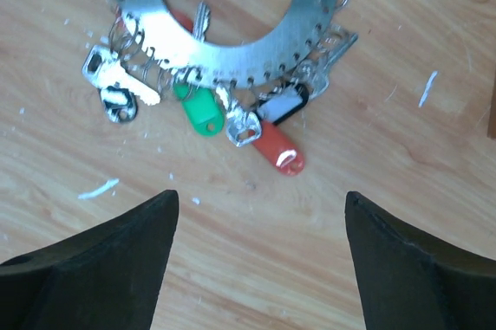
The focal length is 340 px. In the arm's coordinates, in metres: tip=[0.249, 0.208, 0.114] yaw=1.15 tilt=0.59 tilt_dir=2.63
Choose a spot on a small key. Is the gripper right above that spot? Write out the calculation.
Small key: at (102, 70)
Going straight down, the gripper lands at: (257, 146)
Error right in the image ≈ -0.100 m
Error up in the image ≈ 0.053 m
Image right, in the arm's axes = (cos(yaw), sin(yaw)) = (cos(1.15), sin(1.15)) = (0.408, 0.913)
Image up, in the arm's axes = (-sin(yaw), cos(yaw)) = (-0.913, 0.408)
Move = error right × image right + error up × image up = -0.100 × (0.408, 0.913) + 0.053 × (-0.913, 0.408) = (-0.089, -0.070) m
New position = tip + move = (0.249, 0.208) + (-0.089, -0.070) = (0.160, 0.138) m
Length of the move = √((-0.089)² + (-0.070)²) = 0.113 m
Lined up (within 0.02 m)? 0.113 ≥ 0.02, so no
